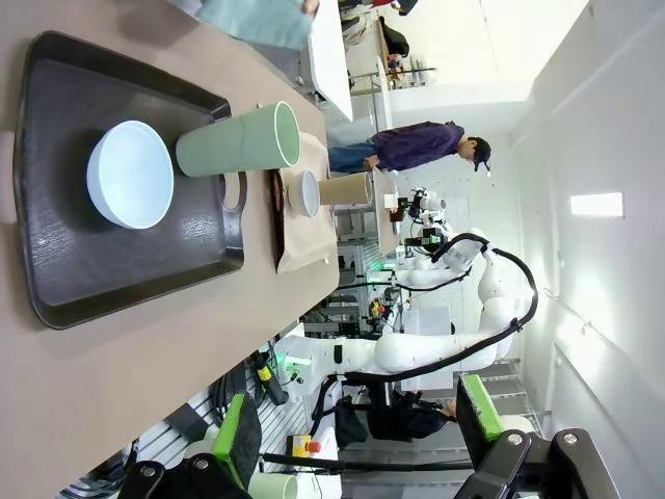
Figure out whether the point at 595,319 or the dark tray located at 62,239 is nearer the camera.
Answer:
Should be the dark tray located at 62,239.
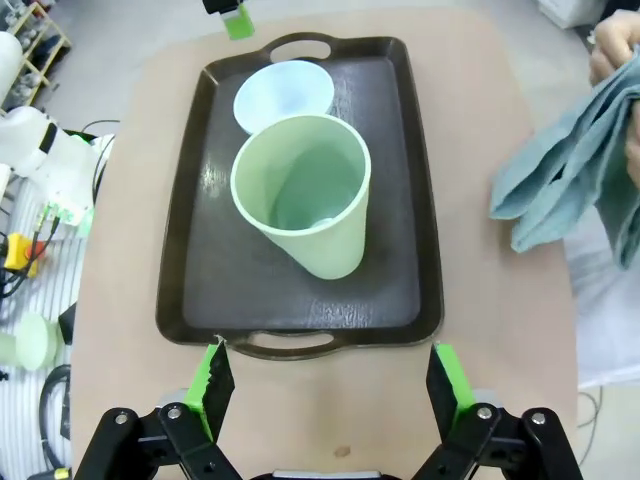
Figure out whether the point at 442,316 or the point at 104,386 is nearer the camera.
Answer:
Should be the point at 442,316.
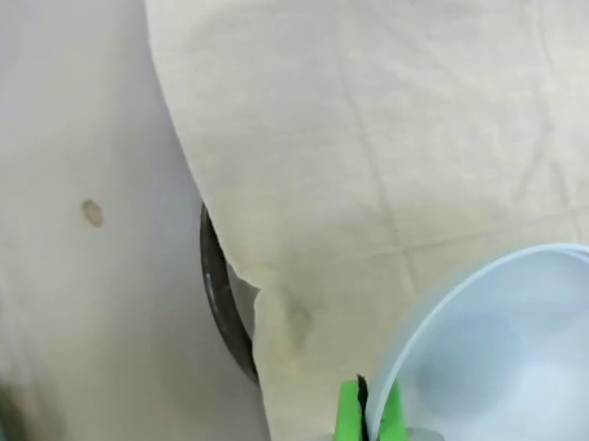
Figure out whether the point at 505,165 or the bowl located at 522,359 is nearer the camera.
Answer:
Should be the bowl located at 522,359.
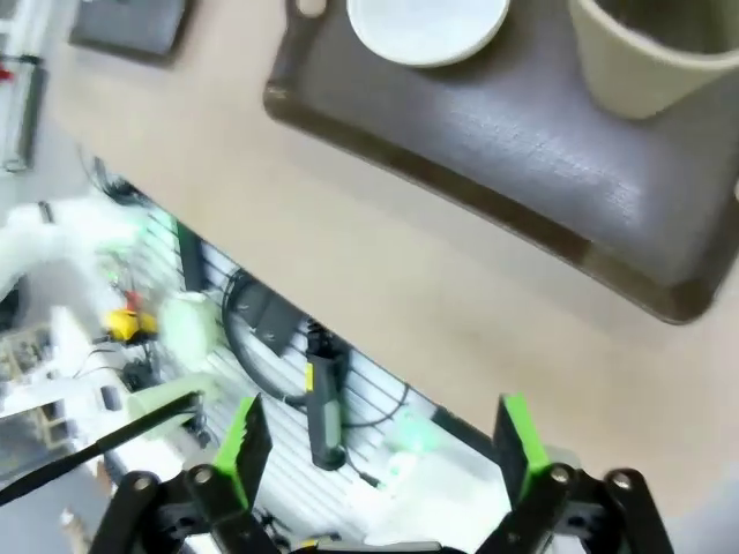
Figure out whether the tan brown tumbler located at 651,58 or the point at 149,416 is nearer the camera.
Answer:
Should be the tan brown tumbler located at 651,58.
